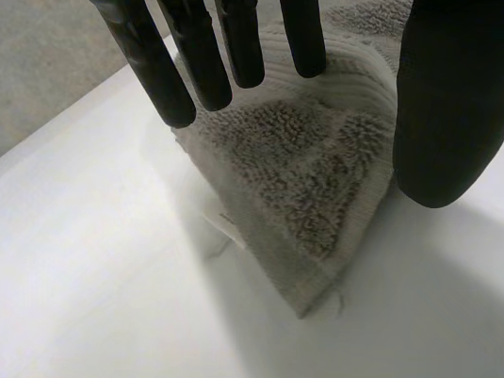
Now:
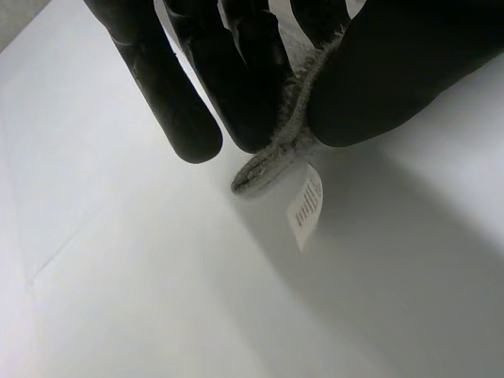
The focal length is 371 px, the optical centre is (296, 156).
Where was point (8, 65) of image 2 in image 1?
[21, 152]
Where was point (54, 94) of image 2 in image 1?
[46, 184]
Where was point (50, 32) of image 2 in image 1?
[73, 121]
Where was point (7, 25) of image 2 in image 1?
[35, 114]
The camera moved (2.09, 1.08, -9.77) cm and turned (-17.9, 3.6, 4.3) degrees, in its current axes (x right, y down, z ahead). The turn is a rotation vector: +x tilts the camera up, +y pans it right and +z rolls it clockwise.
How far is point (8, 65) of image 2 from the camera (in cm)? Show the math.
Same point in image 1: (21, 152)
Lens distortion: small
Corrected for the turn = (21, 152) rotated by (17.9, -3.6, -4.3) degrees = (-35, 53)
Parallax in x = -35 - 8 = -43 px
Pixels from centre = -35 - 296 = -331 px
Depth = (focal length · move right - pixels from centre · move ahead) / parallax = (371 · 2.09 - (-331) · (-9.77)) / (-43) = (775.39 - 3233.87) / (-43) = -2458.48 / (-43) = 57.2 cm
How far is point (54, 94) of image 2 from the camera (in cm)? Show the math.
Same point in image 1: (46, 184)
Lens distortion: small
Corrected for the turn = (46, 184) rotated by (17.9, -3.6, -4.3) degrees = (4, 86)
Parallax in x = 4 - 54 = -50 px
Pixels from centre = 4 - 296 = -292 px
Depth = (focal length · move right - pixels from centre · move ahead) / parallax = (371 · 2.09 - (-292) · (-9.77)) / (-50) = (775.39 - 2852.84) / (-50) = -2077.45 / (-50) = 41.5 cm
